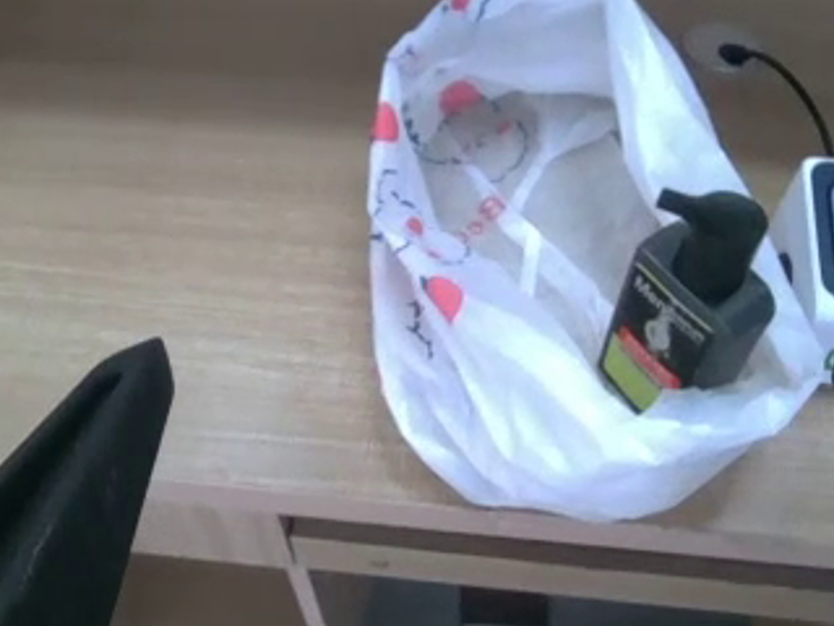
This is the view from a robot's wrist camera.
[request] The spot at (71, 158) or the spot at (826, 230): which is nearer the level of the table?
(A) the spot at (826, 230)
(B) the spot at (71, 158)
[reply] (B) the spot at (71, 158)
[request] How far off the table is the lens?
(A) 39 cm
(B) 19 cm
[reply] (A) 39 cm
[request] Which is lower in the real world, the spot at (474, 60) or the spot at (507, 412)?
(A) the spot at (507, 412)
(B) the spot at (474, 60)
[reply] (B) the spot at (474, 60)
